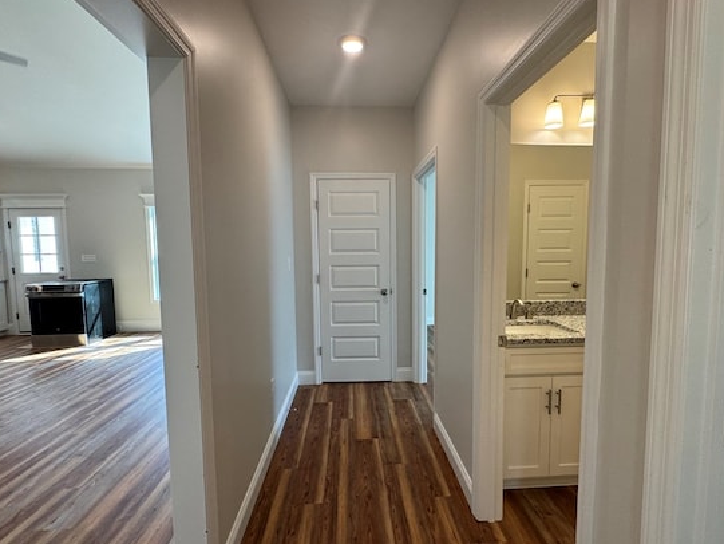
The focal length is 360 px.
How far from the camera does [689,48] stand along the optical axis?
0.65m

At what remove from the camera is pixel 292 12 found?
2071mm

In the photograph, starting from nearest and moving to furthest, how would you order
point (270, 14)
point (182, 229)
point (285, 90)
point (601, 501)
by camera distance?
point (601, 501) < point (182, 229) < point (270, 14) < point (285, 90)

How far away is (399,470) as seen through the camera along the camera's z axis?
2.19 meters

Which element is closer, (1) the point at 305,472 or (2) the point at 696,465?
(2) the point at 696,465

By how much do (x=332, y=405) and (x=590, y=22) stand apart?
2.97m

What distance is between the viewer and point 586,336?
3.19 feet

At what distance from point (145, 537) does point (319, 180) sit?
9.26 feet

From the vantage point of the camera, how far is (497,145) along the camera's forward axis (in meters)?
1.63

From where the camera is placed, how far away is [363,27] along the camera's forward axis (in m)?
2.20

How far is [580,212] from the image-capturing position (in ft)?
7.49

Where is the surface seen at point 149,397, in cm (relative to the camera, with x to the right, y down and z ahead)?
(-191, 112, 333)

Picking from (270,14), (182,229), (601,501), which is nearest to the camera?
(601,501)

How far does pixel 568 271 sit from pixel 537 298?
260 mm

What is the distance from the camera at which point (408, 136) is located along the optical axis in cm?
351

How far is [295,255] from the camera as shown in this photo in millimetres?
3554

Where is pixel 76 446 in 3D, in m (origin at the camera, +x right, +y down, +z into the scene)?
(-1.92, 1.18, 2.52)

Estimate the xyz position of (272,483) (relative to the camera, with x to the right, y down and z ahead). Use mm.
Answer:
(-517, 1223, 2128)

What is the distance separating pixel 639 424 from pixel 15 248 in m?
7.75

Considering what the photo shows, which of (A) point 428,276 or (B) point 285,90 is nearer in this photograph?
(B) point 285,90

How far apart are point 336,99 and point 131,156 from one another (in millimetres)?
3882

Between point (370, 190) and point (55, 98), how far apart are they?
387 cm
